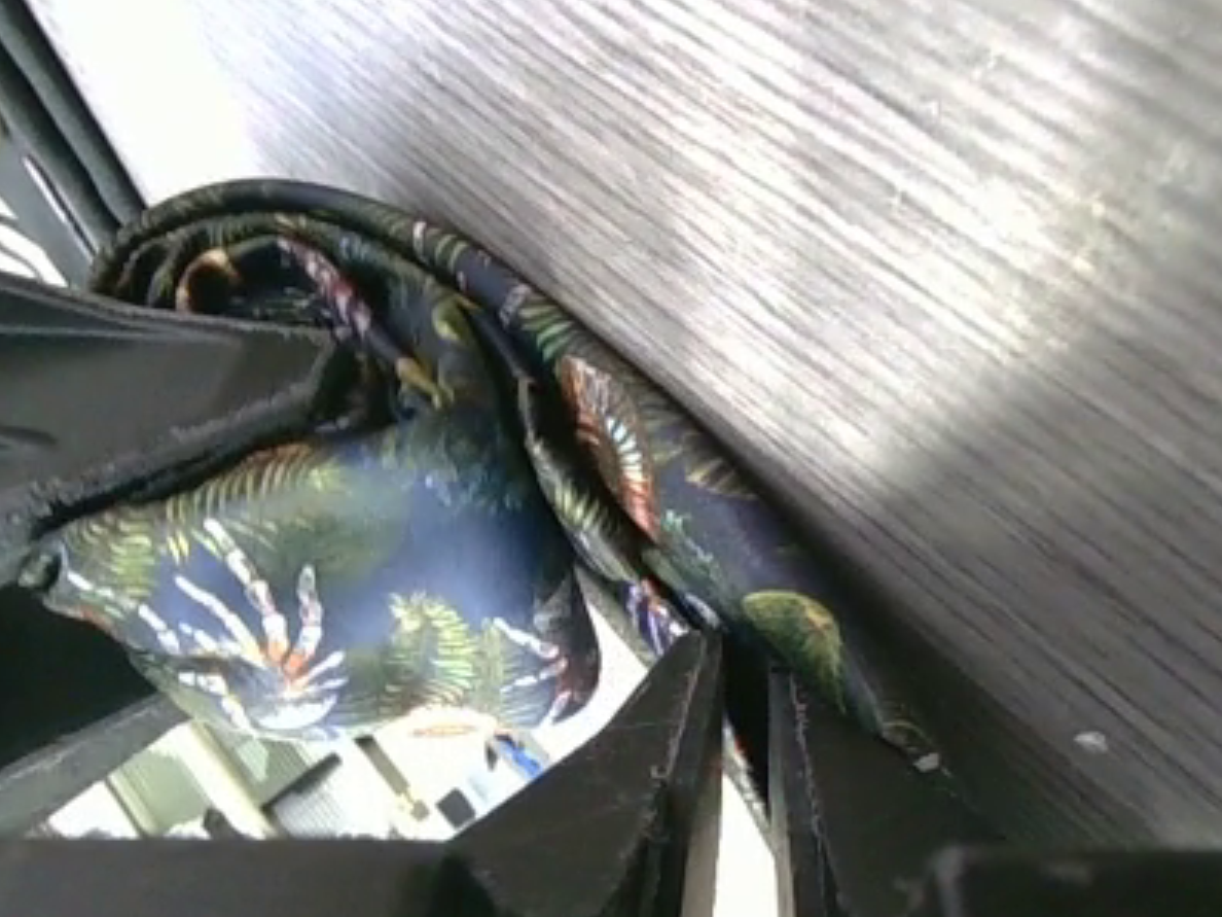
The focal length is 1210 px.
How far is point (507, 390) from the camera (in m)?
0.146
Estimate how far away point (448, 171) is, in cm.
14.5
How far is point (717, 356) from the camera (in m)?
0.119
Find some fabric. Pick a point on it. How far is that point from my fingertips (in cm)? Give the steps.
Where the fingertips would meet: pixel (741, 663), depth ≈ 14.9 cm
Fabric: pixel (371, 572), depth ≈ 14.2 cm
Ahead = object depth - fingertip depth = 14.2 - 14.9 = -0.7 cm
Right of the fingertips ≈ -4.3 cm
Down from the fingertips ≈ -1.1 cm
Total distance = √(ahead² + right² + down²) = √((-0.7)² + (-4.3)² + (-1.1)²) = 4.5 cm
